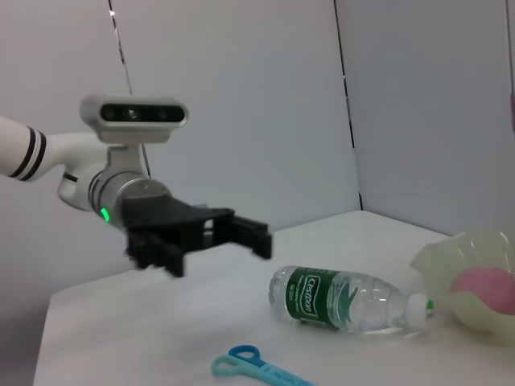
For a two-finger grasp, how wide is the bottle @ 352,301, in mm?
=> 61 millimeters.
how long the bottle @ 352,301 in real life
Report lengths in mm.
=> 179 millimeters.
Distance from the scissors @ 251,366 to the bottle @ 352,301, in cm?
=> 12.1 centimeters.
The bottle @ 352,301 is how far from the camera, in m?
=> 0.504 meters.
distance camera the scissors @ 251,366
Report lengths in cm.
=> 47.7 centimeters.
